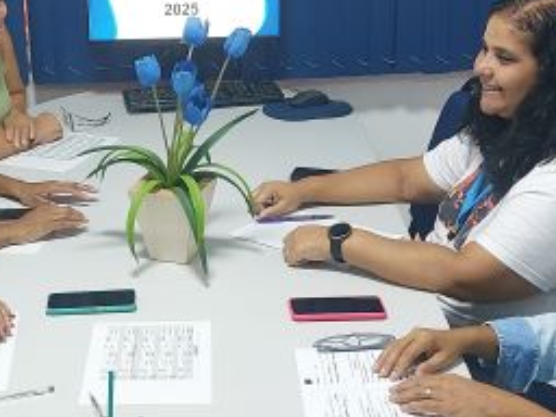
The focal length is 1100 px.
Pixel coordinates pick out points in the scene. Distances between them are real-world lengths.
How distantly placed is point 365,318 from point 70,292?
545 millimetres

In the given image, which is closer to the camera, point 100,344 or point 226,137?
point 100,344

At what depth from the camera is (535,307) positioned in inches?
86.8

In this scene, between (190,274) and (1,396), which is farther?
(190,274)

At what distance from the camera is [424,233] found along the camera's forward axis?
9.66ft

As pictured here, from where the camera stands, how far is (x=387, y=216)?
2548mm

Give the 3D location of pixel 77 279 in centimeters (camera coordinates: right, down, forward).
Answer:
(-39, 14, 210)

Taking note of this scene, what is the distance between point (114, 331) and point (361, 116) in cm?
218

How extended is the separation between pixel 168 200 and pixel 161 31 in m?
1.54

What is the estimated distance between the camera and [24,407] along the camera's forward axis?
64.0 inches

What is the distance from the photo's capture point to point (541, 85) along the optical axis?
2211 millimetres

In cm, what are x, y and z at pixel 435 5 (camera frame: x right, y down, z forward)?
(51, -67, 371)

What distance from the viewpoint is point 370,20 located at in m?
3.72

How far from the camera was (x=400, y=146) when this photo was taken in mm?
3975

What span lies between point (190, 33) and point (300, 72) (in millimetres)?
1737

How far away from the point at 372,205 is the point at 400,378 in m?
0.92

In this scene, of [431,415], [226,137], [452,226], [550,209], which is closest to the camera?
[431,415]

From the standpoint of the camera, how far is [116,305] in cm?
195

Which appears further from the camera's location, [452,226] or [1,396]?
[452,226]

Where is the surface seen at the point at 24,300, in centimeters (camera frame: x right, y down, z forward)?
(-47, 17, 200)

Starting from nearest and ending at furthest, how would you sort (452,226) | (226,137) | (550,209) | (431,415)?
(431,415), (550,209), (452,226), (226,137)

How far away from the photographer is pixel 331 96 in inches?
152

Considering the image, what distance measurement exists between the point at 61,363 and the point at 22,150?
4.39 feet
